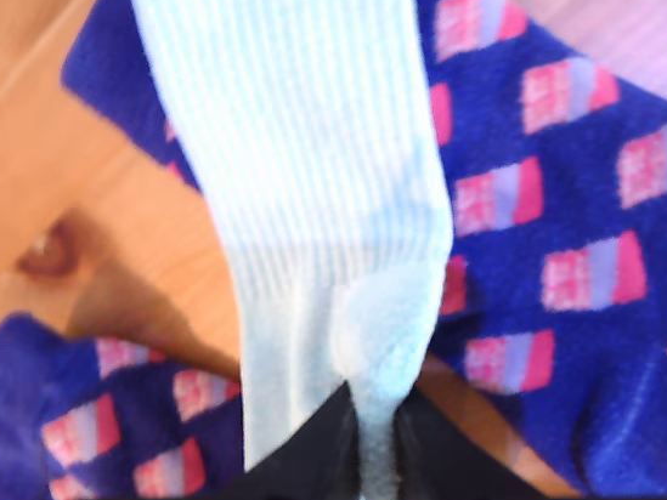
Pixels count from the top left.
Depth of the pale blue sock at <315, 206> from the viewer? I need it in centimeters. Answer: about 14 centimeters
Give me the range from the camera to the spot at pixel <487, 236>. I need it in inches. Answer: about 5 inches
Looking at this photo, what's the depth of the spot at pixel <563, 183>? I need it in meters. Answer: about 0.13 meters
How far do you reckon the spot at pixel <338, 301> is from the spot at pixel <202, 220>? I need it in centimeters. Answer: about 6 centimeters
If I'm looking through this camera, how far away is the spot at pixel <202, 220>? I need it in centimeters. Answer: about 18 centimeters
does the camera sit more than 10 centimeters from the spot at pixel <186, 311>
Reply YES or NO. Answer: YES
